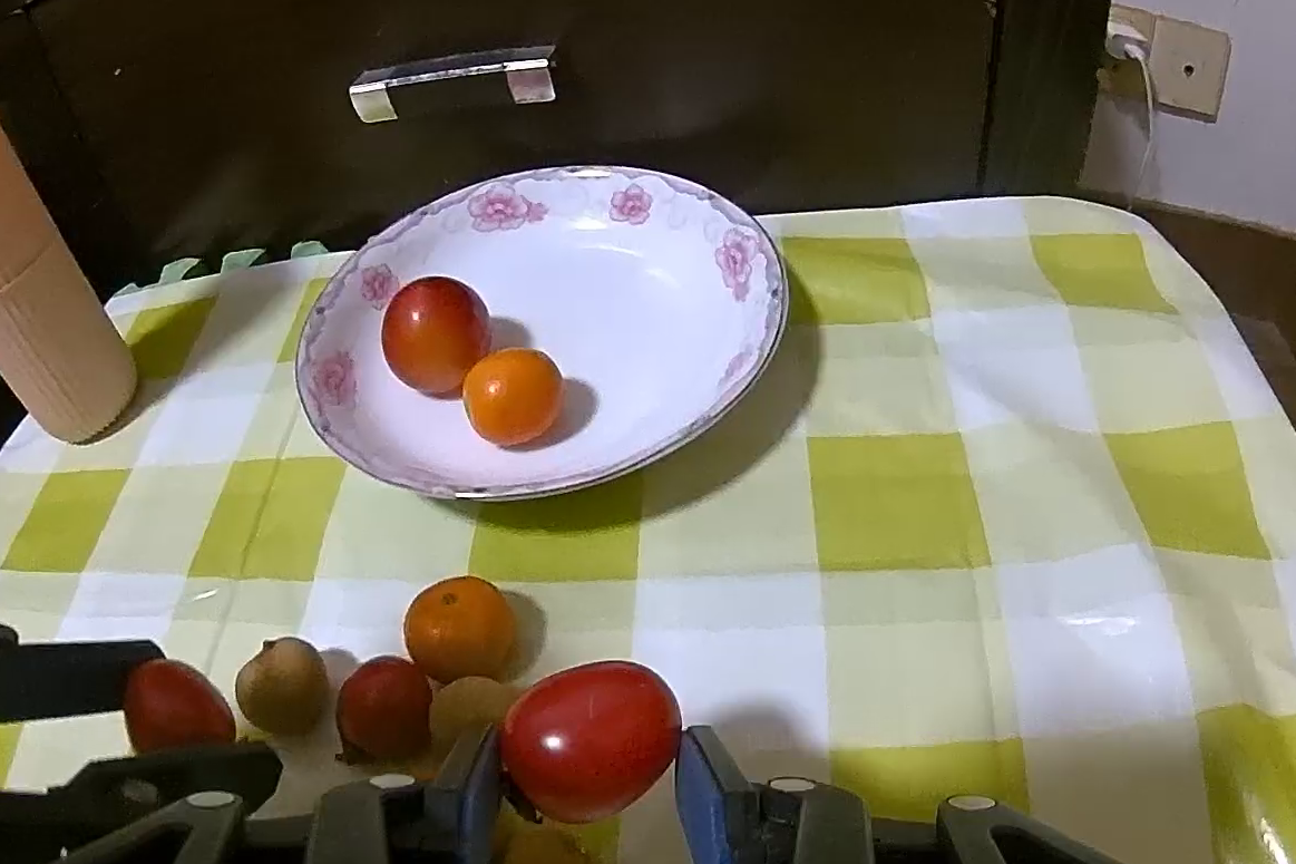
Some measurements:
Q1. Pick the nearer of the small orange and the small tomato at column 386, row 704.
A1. The small tomato, it seems.

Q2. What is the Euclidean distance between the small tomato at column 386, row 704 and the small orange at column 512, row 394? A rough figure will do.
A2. It's about 112 millimeters.

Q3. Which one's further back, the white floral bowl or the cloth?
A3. the white floral bowl

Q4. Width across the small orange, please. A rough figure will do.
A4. About 35 millimeters, judging by the image.

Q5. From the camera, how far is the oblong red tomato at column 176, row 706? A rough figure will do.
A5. It's 175 millimeters away.

